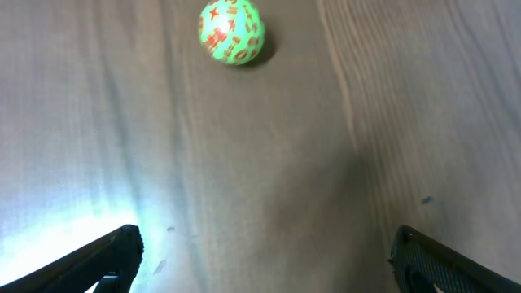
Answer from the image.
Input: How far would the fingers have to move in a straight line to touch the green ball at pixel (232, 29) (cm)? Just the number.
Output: 21
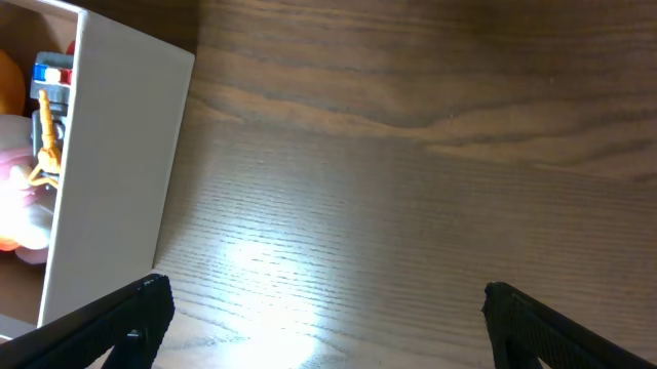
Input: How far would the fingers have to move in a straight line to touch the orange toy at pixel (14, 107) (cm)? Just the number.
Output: 29
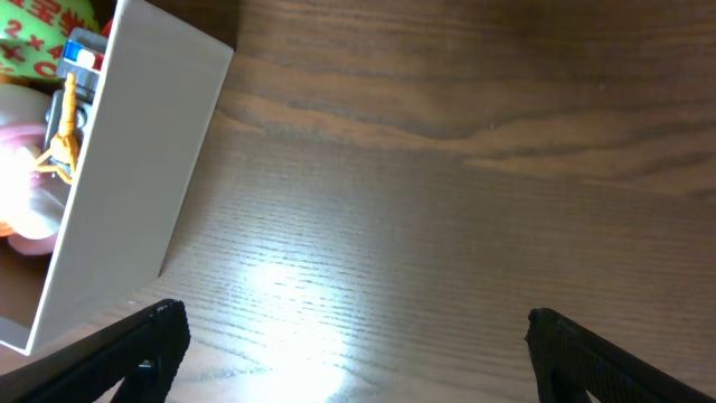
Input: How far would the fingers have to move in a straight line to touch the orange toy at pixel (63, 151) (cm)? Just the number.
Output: 20
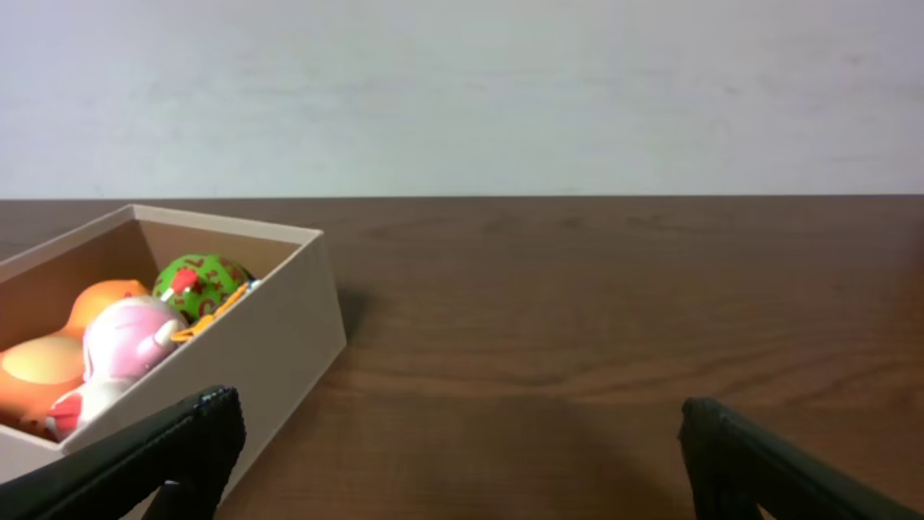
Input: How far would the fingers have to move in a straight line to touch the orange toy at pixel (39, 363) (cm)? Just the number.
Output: 31
